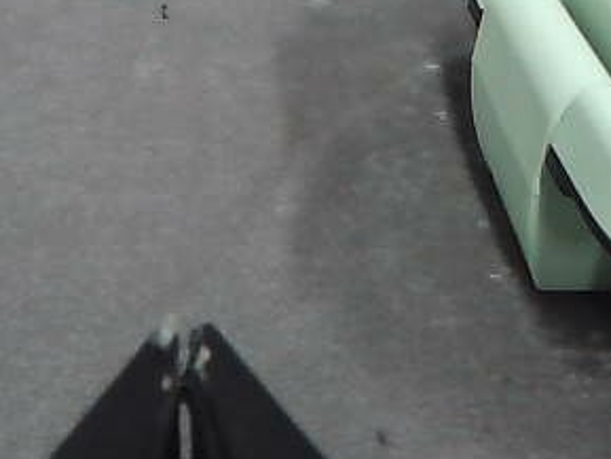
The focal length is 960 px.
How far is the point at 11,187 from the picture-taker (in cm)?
33.3

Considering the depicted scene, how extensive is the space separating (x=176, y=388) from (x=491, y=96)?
0.766 ft

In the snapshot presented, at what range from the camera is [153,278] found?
0.302m

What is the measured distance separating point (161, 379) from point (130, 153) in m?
0.257

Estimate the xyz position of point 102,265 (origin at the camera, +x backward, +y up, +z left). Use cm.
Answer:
(-30.5, -1.2, 6.5)

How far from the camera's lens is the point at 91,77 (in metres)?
0.394

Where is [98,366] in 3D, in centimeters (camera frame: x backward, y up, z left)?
(-27.3, -3.9, 5.9)

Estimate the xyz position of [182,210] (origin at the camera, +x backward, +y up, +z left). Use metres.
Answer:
(-0.329, 0.006, 0.042)

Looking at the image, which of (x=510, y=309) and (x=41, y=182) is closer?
(x=510, y=309)

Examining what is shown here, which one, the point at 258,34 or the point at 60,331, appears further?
the point at 258,34

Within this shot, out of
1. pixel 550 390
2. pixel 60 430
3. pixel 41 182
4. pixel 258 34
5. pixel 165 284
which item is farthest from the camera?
pixel 258 34

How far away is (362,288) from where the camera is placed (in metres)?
0.304

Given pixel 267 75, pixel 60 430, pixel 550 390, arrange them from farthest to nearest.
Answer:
pixel 267 75 → pixel 550 390 → pixel 60 430

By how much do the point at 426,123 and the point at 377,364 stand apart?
128 millimetres

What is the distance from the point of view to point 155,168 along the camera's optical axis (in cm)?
34.7

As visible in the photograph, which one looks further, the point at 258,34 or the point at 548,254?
the point at 258,34

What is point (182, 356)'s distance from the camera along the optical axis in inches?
4.49

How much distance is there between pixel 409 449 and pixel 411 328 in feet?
0.142

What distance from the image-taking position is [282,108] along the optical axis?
0.382m

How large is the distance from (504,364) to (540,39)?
0.094m

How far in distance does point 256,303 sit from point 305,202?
0.053m

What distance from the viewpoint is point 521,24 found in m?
0.297

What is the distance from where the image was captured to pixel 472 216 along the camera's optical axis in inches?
13.15
